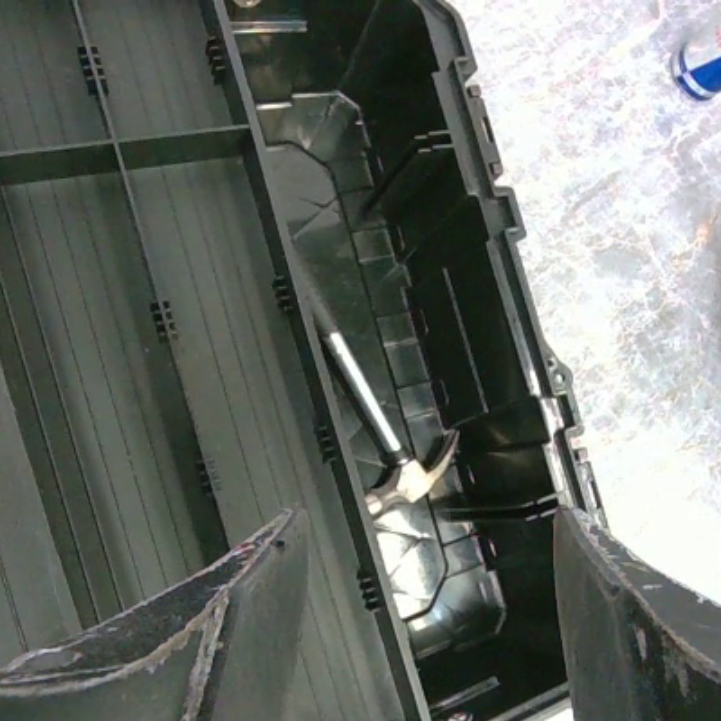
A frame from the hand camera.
Question: how far left or right do the fingers have to go to be in line with the hammer @ (395,453)
Reply in plain English.
Answer: My estimate is 2.6 centimetres to the left.

Question: How far away along the pointing direction is the hammer @ (395,453) from the gripper fingertips? Reply in plain English.
Answer: 20.4 centimetres from the fingertips.

